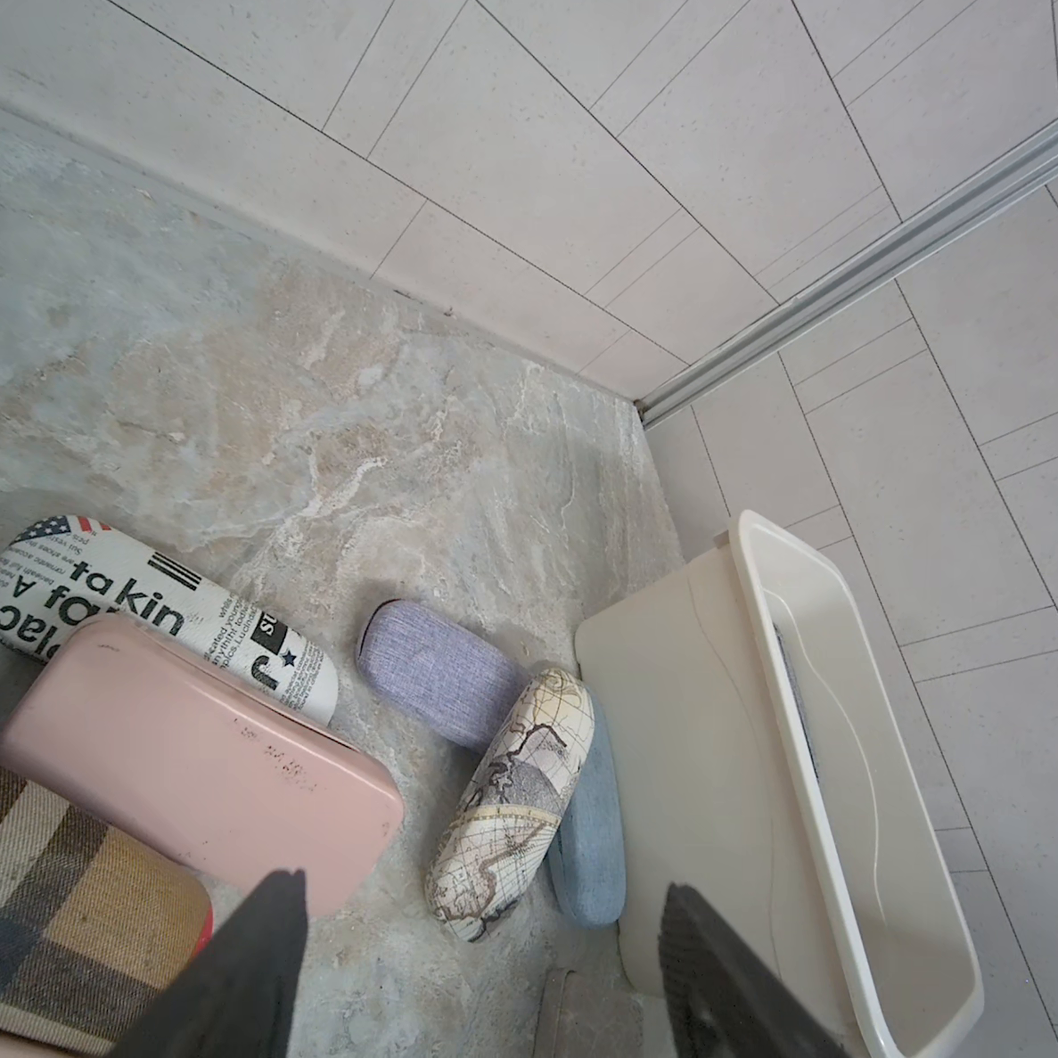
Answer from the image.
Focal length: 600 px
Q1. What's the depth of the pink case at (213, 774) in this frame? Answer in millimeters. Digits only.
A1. 248

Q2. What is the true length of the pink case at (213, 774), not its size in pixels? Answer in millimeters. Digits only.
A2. 159

